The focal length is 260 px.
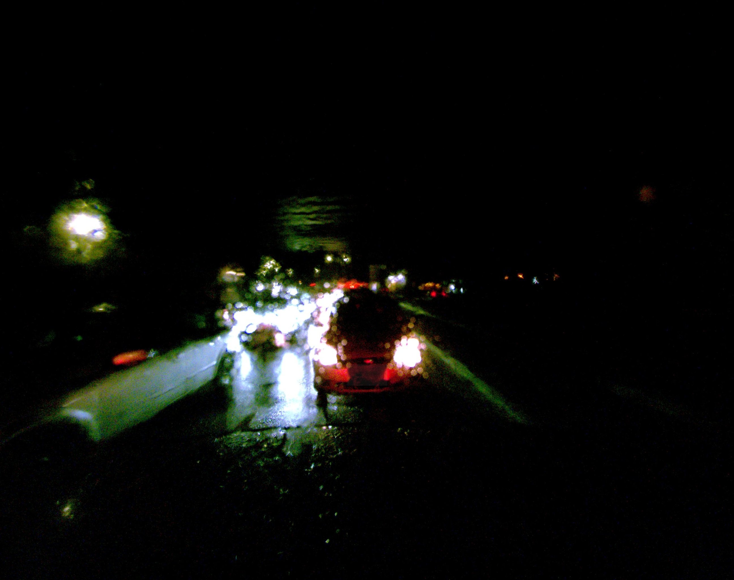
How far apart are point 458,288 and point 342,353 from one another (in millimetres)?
60544

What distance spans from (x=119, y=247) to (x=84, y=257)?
1.75 meters

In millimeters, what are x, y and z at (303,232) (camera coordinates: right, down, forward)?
(-3847, -3560, 15176)

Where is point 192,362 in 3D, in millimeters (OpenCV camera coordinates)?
(-2418, 961, 3541)

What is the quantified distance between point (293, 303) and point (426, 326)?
5.21 m

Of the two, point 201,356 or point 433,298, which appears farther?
point 433,298

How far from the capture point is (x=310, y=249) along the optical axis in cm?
2176

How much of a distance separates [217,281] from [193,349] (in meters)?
20.0

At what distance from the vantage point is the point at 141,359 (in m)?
2.56

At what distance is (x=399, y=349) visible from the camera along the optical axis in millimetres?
3805

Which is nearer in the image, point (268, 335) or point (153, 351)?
point (153, 351)

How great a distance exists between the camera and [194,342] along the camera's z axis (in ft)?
12.6

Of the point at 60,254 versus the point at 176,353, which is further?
the point at 60,254

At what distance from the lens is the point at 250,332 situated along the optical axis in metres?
8.06

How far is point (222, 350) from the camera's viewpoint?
422 centimetres

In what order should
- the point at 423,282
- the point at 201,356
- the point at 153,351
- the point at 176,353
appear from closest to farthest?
the point at 153,351
the point at 176,353
the point at 201,356
the point at 423,282

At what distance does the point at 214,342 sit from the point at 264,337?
4.13 metres

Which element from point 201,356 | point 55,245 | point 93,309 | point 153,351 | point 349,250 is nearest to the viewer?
point 153,351

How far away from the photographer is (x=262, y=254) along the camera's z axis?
2369 centimetres

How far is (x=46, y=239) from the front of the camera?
9637mm

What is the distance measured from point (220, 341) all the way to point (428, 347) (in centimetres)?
478

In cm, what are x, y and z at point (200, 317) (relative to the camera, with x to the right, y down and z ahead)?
(-273, 39, 419)

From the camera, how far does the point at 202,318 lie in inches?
163
